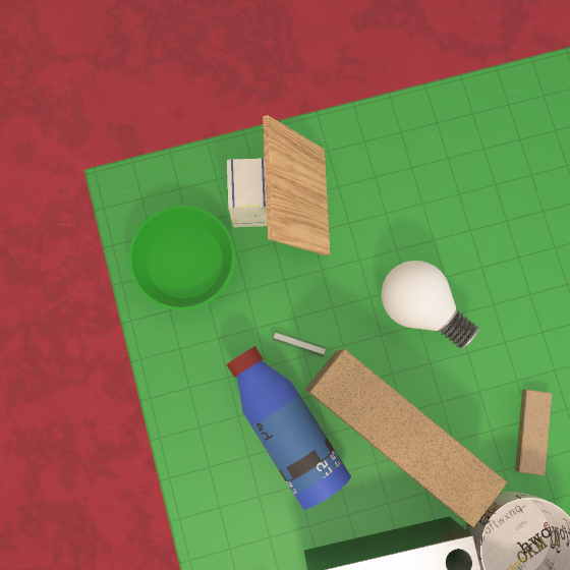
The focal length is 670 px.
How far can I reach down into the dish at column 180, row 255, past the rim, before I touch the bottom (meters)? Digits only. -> 0.018
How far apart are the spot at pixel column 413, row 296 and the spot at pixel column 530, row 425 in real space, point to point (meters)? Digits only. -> 0.161
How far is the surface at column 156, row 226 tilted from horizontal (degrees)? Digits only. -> 61
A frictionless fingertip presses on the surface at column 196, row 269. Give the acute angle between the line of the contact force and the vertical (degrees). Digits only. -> 0
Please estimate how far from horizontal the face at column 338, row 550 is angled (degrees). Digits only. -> 90
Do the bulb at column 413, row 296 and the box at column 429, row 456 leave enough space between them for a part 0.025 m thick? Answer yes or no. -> Yes
